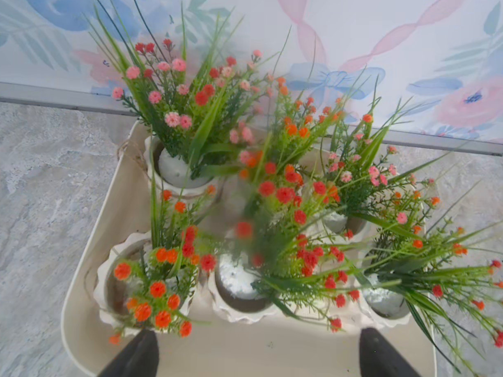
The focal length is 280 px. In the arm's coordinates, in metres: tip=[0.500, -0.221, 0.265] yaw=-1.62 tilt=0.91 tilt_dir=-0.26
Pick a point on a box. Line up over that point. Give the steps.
Box: pixel (264, 356)
Going straight down, the gripper lands at: (202, 321)
Gap right in the image ≈ 0.074 m
Gap up in the image ≈ -0.035 m
Image right, in the arm's axes = (cos(yaw), sin(yaw)) = (cos(-1.62), sin(-1.62)) = (-0.049, -0.999)
Image up, in the arm's axes = (-sin(yaw), cos(yaw)) = (0.999, -0.049)
Move = gap right · image right + gap up · image up = 0.074 · (-0.049, -0.999) + (-0.035) · (0.999, -0.049) = (-0.039, -0.072) m
New position = tip + move = (0.500, -0.221) + (-0.039, -0.072) = (0.461, -0.293) m
Length of the move = √((-0.039)² + (-0.072)²) = 0.082 m
Lined up before moving (within 0.02 m)? 0.082 ≥ 0.02, so no
